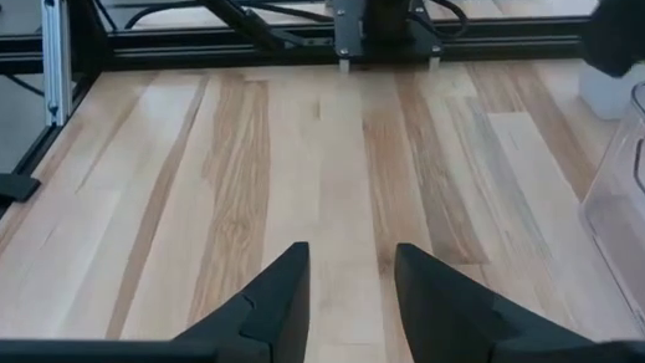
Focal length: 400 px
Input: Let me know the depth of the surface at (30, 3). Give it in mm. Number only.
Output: 2682
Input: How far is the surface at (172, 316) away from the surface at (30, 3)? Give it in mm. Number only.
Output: 3315
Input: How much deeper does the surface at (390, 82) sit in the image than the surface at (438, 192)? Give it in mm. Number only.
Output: 120
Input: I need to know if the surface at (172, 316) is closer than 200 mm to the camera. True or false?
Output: False
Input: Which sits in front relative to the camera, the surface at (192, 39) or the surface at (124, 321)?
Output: surface at (124, 321)
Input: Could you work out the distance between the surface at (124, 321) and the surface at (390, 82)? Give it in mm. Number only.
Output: 361
